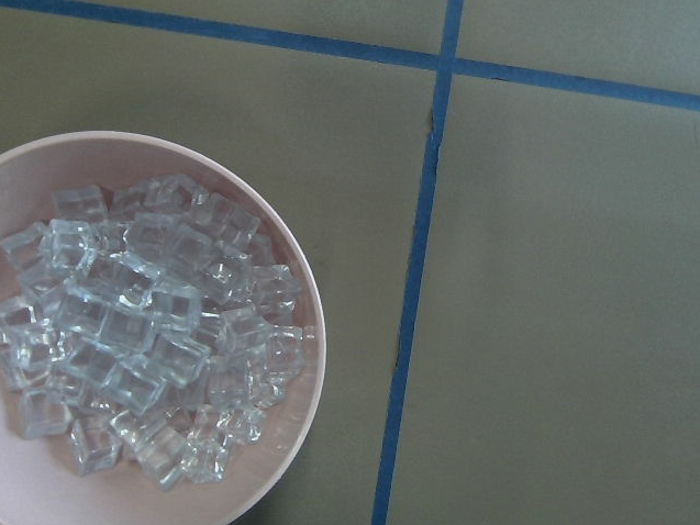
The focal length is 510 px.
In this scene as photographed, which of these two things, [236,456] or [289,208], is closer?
[236,456]

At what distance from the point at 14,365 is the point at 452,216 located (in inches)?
10.75

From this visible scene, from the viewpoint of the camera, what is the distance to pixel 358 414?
34.2 centimetres

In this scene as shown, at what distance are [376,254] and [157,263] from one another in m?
0.136

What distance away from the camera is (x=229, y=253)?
10.90 inches

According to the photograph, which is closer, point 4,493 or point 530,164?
point 4,493

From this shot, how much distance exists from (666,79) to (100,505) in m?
0.434

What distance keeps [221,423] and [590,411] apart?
0.245 m

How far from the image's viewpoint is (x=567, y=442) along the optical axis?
0.348m

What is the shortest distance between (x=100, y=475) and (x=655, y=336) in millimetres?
362

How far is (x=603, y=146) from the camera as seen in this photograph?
1.103ft

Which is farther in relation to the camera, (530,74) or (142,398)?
(530,74)

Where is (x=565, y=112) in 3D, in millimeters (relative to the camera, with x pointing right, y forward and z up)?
(142, 334, 99)

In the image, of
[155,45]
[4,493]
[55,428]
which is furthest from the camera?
[155,45]

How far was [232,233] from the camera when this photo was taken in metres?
0.275

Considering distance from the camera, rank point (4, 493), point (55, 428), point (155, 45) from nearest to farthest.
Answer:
point (4, 493)
point (55, 428)
point (155, 45)

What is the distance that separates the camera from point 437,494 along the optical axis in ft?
1.139

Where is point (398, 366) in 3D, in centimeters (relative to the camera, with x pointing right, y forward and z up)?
(3.2, 34.1, -7.0)

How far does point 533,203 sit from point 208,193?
0.683 feet

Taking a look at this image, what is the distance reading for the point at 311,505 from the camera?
34.5cm

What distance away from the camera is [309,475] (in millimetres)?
344

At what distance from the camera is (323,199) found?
33.3 centimetres

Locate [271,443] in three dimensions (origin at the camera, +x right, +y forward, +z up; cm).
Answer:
(-4.2, 27.7, -9.8)
